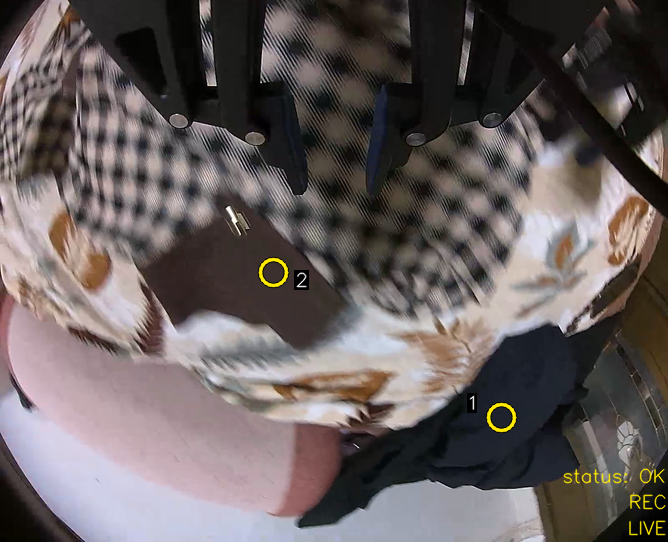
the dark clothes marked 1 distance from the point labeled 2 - 35.1 cm
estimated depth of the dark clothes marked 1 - 24.8 cm
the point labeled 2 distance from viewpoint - 20.1 cm
